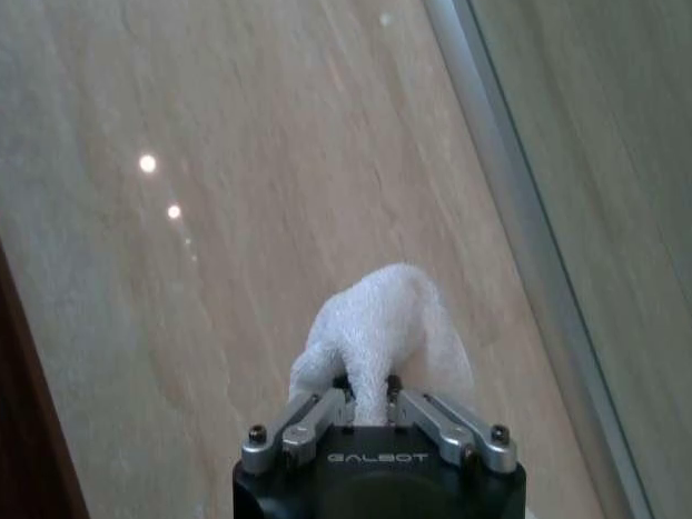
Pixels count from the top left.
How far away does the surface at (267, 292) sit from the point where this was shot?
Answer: 325mm
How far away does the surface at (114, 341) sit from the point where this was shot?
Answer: 294mm
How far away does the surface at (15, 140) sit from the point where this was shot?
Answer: 296mm
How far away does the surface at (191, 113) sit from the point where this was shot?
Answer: 328mm
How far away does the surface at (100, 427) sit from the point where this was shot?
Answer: 286mm
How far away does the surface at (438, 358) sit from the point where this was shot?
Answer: 212mm
